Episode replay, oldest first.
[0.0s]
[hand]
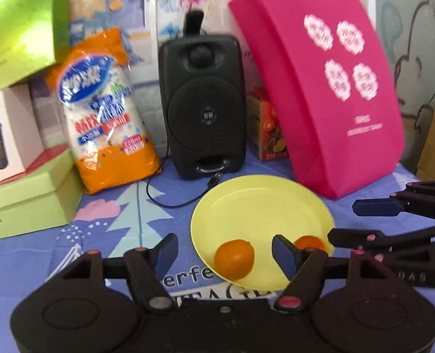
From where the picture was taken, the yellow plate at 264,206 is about 31.0 cm away.
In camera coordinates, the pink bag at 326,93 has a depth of 28.7 cm.
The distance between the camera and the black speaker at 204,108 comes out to 31.0 cm.
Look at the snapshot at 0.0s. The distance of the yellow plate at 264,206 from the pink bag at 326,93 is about 19.5 cm.
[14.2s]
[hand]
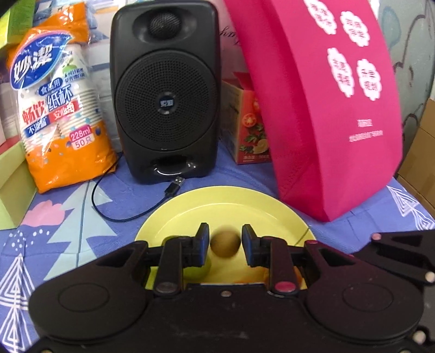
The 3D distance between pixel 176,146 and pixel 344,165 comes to 20.2 cm.
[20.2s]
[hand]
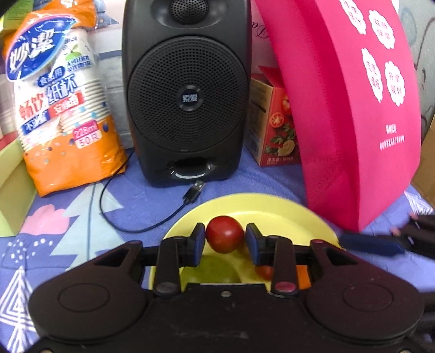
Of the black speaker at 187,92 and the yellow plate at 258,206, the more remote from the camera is the yellow plate.
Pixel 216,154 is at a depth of 22.4 cm.
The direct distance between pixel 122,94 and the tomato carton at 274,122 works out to 22.6 cm.
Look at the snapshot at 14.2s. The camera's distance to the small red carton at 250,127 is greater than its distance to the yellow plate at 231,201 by 3.7 cm.
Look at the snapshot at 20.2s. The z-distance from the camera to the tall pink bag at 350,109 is 13.9 cm.
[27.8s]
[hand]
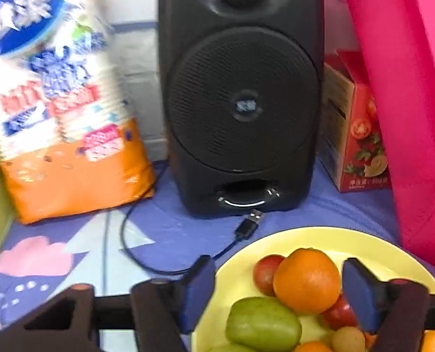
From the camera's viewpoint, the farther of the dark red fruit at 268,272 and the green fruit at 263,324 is the dark red fruit.
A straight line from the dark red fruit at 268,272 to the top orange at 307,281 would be 4.0 cm long.
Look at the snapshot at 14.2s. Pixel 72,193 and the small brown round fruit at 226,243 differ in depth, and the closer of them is the small brown round fruit at 226,243.
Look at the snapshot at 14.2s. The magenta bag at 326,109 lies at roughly 18.6 cm from the camera.
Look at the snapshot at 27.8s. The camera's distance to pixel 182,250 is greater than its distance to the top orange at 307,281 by 9.0 cm.
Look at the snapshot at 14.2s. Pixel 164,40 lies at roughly 16.8 cm from the camera.
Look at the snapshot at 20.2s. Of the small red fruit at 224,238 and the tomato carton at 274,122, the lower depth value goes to the small red fruit.
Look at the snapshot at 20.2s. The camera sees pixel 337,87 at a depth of 14.4 cm.
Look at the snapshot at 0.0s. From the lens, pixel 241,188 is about 33.1 cm away.
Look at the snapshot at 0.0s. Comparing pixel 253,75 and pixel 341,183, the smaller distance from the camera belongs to pixel 341,183.
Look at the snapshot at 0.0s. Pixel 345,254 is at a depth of 23.2 cm.
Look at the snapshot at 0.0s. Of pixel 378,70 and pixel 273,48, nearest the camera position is pixel 273,48.
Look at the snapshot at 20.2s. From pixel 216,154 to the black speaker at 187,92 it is 7.7 cm.
